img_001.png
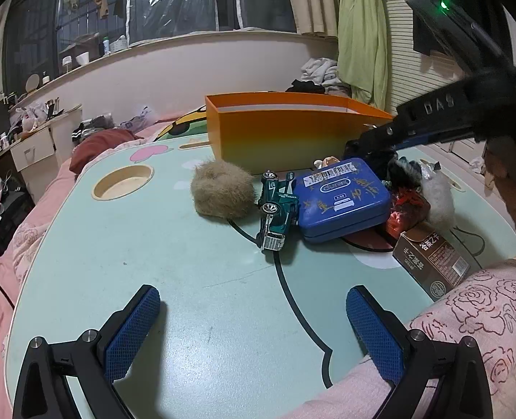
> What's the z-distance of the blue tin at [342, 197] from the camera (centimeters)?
13.8 cm
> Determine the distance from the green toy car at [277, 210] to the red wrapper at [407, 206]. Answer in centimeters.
10.4 cm
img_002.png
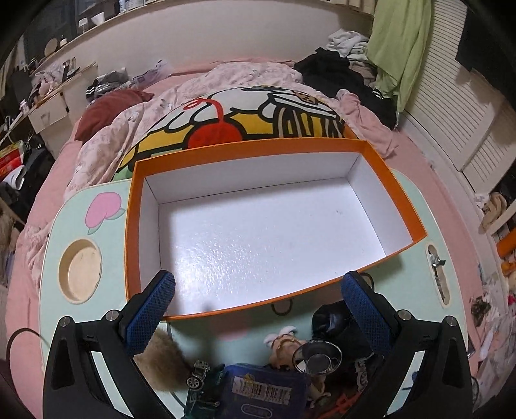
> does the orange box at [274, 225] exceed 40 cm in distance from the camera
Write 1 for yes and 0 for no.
0
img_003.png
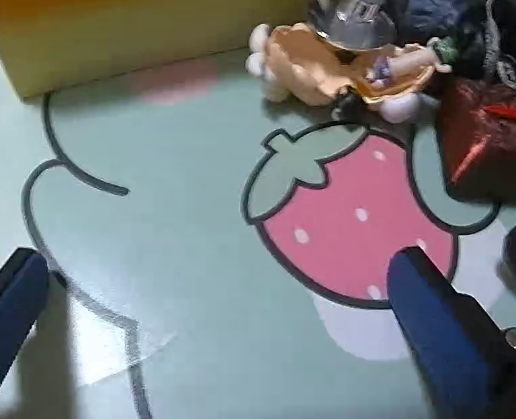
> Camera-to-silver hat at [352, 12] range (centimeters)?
13.2 cm
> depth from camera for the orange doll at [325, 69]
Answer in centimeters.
13.8 cm
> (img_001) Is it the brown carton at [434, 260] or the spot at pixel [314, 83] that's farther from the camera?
the spot at pixel [314, 83]
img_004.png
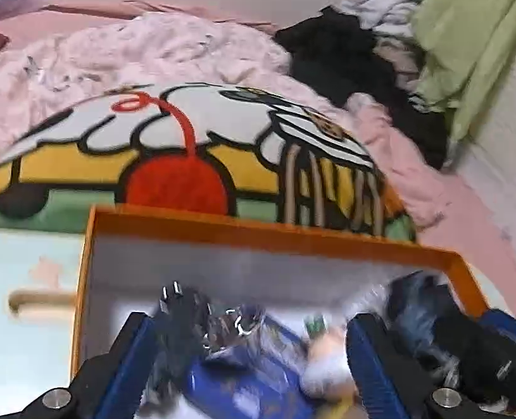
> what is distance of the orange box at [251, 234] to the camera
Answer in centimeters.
19.5 cm
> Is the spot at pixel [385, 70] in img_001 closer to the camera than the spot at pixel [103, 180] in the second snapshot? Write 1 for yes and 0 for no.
0
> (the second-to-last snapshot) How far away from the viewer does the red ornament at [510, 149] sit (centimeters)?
11.6 cm
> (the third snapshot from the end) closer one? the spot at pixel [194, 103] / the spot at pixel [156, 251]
the spot at pixel [156, 251]
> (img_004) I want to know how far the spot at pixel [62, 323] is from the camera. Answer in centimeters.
18.3 cm
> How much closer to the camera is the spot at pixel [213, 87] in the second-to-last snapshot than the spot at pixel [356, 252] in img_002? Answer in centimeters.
3.3 cm
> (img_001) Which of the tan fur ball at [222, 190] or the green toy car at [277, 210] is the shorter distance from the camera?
the green toy car
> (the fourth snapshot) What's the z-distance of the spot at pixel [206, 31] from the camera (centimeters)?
81.1 cm
